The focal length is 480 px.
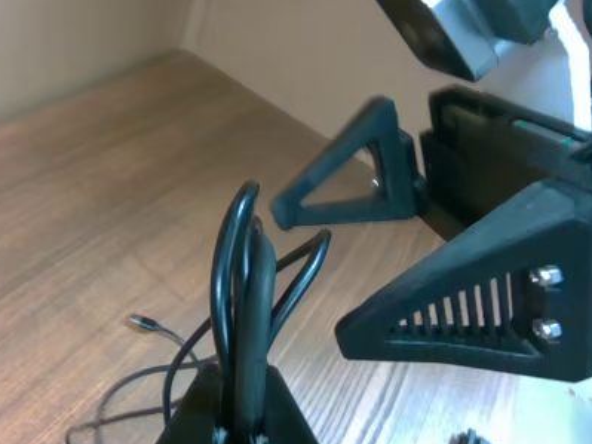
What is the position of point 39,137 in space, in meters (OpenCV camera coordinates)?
(-0.376, -0.124, 0.664)

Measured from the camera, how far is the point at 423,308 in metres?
0.160

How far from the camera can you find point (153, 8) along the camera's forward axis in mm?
825

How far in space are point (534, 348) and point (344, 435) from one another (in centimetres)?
42.1

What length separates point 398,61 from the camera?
32.41 inches

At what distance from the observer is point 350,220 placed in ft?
0.834

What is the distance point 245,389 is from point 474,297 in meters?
0.103

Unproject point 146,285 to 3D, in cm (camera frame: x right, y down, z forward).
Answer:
(-18.3, 7.7, 56.9)

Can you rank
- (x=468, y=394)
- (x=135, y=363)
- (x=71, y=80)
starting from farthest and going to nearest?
(x=71, y=80), (x=468, y=394), (x=135, y=363)

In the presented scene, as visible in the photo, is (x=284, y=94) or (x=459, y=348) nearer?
(x=459, y=348)

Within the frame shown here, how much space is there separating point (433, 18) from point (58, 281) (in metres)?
0.502

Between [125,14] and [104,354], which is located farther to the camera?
[125,14]

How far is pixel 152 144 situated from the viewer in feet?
2.447

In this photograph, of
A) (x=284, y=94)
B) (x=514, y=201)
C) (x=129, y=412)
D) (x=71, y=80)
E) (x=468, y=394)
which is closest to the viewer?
(x=514, y=201)

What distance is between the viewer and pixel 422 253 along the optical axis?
0.815m

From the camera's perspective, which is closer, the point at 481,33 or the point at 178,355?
the point at 481,33

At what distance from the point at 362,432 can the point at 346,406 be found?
3.3 cm

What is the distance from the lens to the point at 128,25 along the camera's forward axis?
79.1 centimetres

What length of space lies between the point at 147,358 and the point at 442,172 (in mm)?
398

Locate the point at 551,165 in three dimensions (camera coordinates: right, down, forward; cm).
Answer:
(8.0, -1.8, 16.2)

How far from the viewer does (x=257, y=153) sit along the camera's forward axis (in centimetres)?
83.2

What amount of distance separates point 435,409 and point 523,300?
50.5 centimetres

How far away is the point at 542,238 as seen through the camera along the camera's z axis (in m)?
0.147
